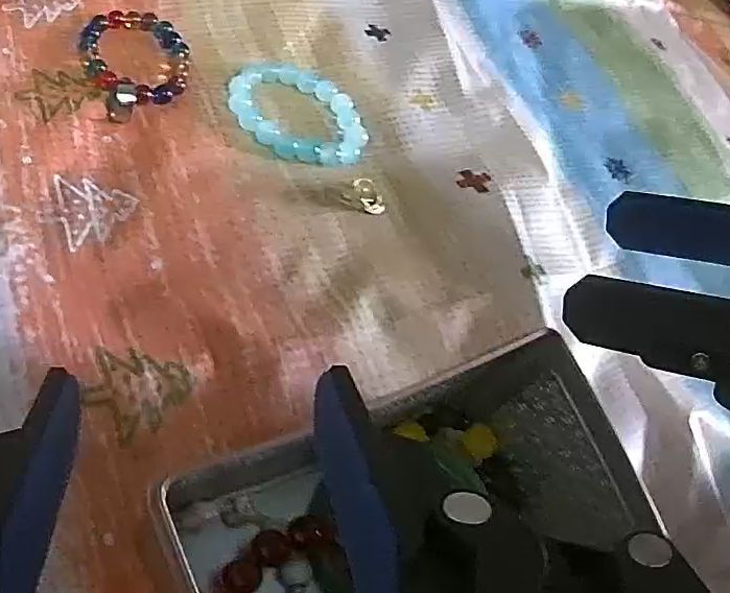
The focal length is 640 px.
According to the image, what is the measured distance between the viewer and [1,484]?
7.4 centimetres

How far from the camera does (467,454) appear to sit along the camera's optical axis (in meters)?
0.230

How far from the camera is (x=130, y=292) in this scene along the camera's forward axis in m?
0.231

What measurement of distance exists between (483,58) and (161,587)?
1.141ft

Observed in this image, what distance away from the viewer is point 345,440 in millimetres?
101

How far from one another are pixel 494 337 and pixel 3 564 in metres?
0.242

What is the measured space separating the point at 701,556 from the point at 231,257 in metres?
0.272

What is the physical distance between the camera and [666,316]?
138 mm

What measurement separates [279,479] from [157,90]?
0.188m

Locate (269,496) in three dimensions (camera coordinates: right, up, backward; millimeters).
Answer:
(-30, -69, -214)

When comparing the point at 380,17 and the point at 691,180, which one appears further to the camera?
the point at 691,180

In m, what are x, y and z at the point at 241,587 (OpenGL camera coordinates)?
(-0.035, -0.096, -0.193)

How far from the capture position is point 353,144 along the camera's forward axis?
0.312 meters

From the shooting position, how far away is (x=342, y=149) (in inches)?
12.12

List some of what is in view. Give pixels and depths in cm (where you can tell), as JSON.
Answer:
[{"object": "small gold ring", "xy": [366, 198]}, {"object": "light blue bead bracelet", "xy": [293, 112]}, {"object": "multicoloured bead bracelet", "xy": [135, 56]}, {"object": "metal tin", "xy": [568, 407], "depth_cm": 21.2}, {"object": "dark red bead bracelet", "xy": [266, 571]}]

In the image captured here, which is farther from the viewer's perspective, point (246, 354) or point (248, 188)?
point (248, 188)

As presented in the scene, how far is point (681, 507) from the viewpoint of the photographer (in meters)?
0.280

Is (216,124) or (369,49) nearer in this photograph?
(216,124)
